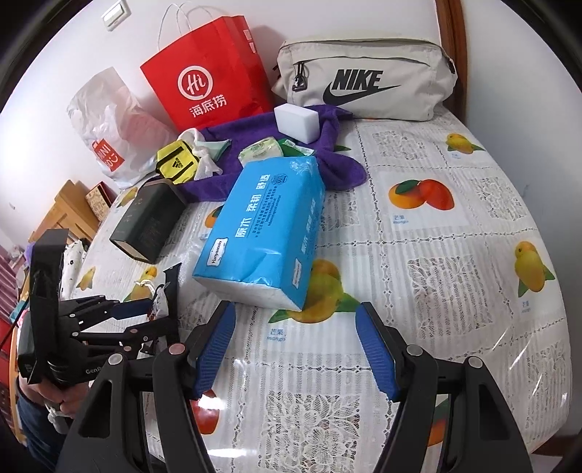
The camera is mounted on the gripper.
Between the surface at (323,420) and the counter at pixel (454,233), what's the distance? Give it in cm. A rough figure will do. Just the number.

22

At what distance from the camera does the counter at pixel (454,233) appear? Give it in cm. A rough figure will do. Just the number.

19

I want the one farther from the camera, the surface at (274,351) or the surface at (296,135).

surface at (296,135)

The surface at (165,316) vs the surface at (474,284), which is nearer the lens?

surface at (474,284)

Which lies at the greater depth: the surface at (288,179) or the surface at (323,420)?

surface at (288,179)

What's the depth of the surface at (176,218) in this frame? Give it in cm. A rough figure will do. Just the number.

32

